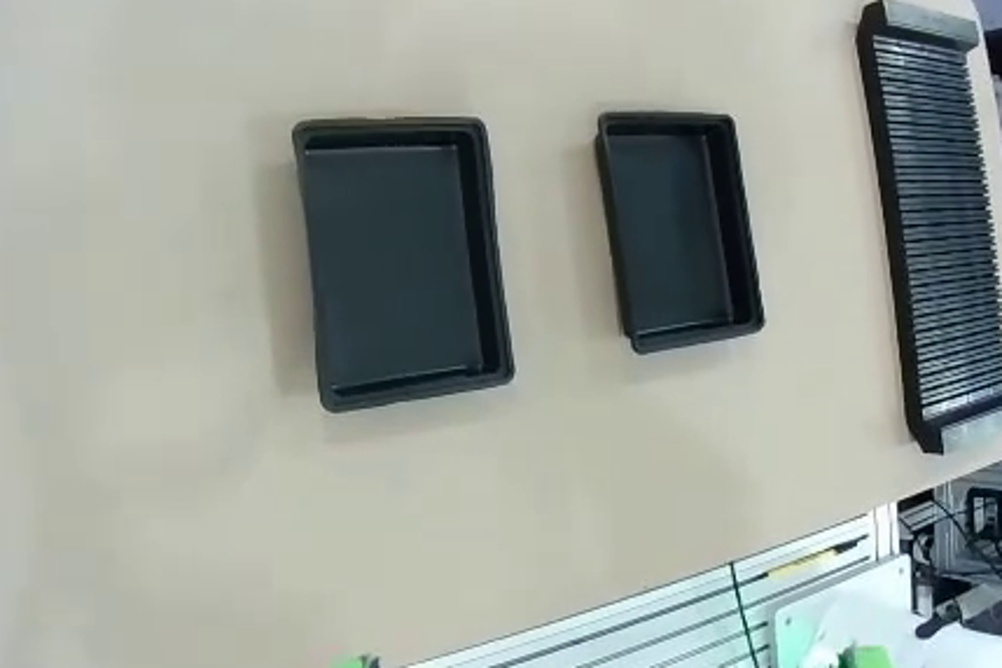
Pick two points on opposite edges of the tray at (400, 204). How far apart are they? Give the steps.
Physical size ≈ 19.1 cm
Opposite edges: (387, 120), (418, 399)
Apparent size = sqrt((418 - 387)^2 + (399 - 120)^2) = 281 px
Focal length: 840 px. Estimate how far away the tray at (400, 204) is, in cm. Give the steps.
Distance = focal length * physical size / apparent size = 840 * 19.1 / 281 = 57.1 cm
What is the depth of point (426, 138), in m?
0.560
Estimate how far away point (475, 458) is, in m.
0.608
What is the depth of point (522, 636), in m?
0.791
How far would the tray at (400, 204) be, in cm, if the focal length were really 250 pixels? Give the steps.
Distance = focal length * physical size / apparent size = 250 * 19.1 / 281 = 17.0 cm
